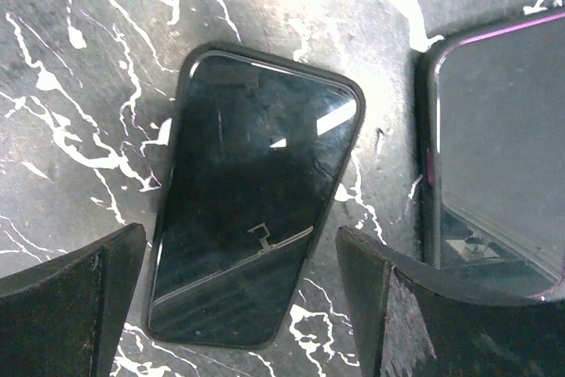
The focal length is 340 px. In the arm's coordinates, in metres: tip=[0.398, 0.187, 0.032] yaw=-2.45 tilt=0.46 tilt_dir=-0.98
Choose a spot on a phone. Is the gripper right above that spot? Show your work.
Phone: pixel (269, 118)
Spot straight below the gripper: (238, 217)
Offset right in the picture ≈ 0.014 m
Offset up in the picture ≈ 0.047 m
Picture right, in the arm's axes = (cos(yaw), sin(yaw)) = (cos(-2.45), sin(-2.45)) = (-0.770, -0.638)
Picture up, in the arm's axes = (-sin(yaw), cos(yaw)) = (0.638, -0.770)
Move = offset right × picture right + offset up × picture up = 0.014 × (-0.770, -0.638) + 0.047 × (0.638, -0.770) = (0.019, -0.045) m
Target = tip + move = (0.398, 0.187) + (0.019, -0.045) = (0.417, 0.142) m
Distance to move = √(0.019² + (-0.045)²) = 0.049 m
Lined up (within 0.02 m)? 0.049 ≥ 0.02, so no
